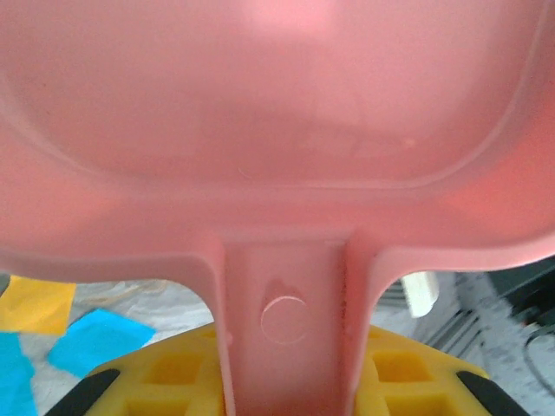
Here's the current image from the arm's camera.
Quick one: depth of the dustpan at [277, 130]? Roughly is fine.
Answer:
8 cm
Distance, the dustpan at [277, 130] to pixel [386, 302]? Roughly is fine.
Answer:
51 cm
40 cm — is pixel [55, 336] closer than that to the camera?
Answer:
yes
